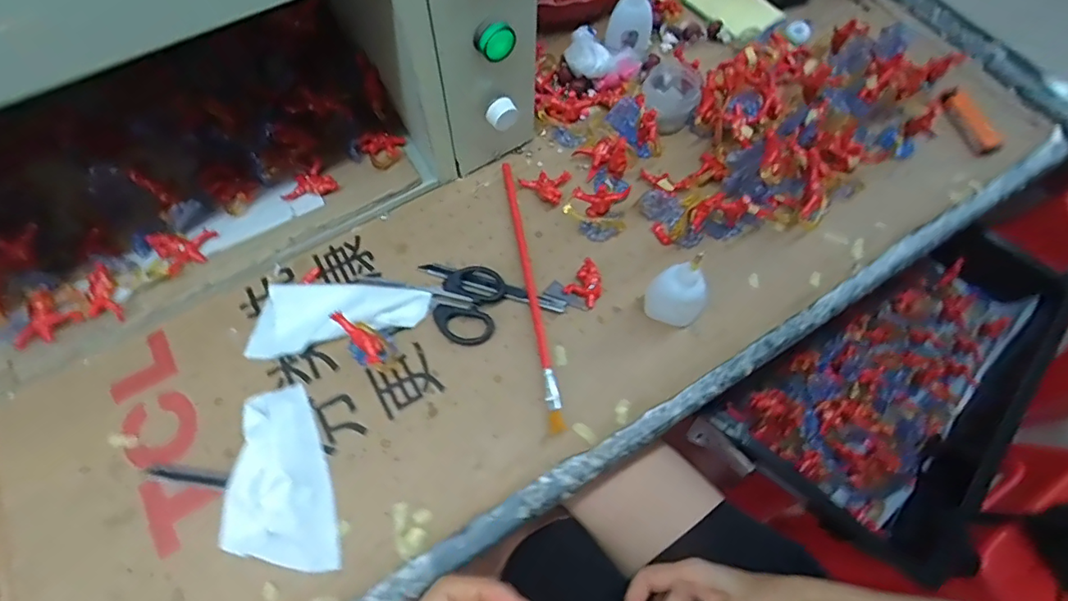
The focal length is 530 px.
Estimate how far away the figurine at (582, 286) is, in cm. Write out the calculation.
Edges: (591, 258), (565, 293)
True span across the view: about 3.7 cm
Apparent span = sqrt((591 - 565)^2 + (293 - 258)^2) = 44 px
Distance = focal length * true span / apparent span = 530 * 3.7 / 44 = 44.6 cm
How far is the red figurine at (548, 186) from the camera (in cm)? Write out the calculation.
Edges: (518, 179), (570, 179)
True span across the view: about 4.9 cm
Apparent span = 570 - 518 = 52 px
Distance = focal length * true span / apparent span = 530 * 4.9 / 52 = 49.9 cm
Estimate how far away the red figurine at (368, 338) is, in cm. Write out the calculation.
Edges: (332, 314), (394, 369)
True span across the view: about 6.5 cm
Apparent span = sqrt((394 - 332)^2 + (369 - 314)^2) = 83 px
Distance = focal length * true span / apparent span = 530 * 6.5 / 83 = 41.5 cm
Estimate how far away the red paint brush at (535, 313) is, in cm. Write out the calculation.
Edges: (509, 163), (558, 433)
True span across the view: about 23.4 cm
Apparent span = sqrt((558 - 509)^2 + (433 - 163)^2) = 274 px
Distance = focal length * true span / apparent span = 530 * 23.4 / 274 = 45.3 cm
